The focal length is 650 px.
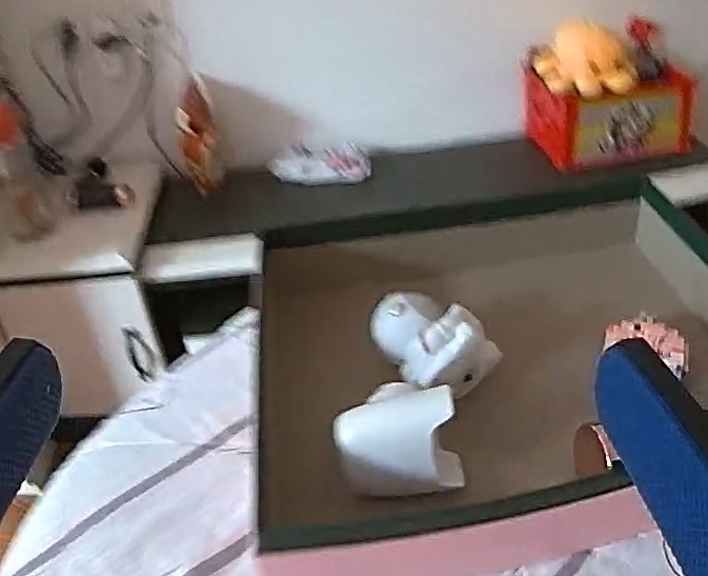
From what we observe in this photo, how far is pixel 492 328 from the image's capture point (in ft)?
1.33

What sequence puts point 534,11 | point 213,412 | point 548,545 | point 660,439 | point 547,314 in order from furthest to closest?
point 534,11, point 547,314, point 213,412, point 548,545, point 660,439

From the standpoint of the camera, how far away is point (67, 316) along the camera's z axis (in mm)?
1065

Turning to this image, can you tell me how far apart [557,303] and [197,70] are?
1.03 m

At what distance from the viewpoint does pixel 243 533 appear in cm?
29.7

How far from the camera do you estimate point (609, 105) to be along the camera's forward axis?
1154 mm

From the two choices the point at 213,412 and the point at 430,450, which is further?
the point at 213,412

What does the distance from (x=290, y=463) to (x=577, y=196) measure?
0.867ft

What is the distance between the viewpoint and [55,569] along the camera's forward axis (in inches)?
10.81

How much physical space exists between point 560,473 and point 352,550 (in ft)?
0.40

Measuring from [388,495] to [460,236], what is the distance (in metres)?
0.20

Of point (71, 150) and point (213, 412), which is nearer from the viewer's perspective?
point (213, 412)

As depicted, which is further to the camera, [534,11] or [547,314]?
[534,11]

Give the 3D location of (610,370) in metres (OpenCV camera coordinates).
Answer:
(0.045, 0.016, 0.108)

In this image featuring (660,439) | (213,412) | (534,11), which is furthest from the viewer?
(534,11)

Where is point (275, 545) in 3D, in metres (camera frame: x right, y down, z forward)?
(-0.029, 0.102, 0.239)

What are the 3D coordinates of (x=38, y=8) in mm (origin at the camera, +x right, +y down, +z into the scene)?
(-637, -536, 1101)

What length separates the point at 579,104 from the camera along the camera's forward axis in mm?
1145

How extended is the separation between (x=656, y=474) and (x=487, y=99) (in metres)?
1.34

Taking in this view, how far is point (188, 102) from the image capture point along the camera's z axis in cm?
116.5

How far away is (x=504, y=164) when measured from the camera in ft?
4.19

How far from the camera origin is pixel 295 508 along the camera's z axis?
0.993 feet

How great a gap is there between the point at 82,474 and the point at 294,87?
1.08 m
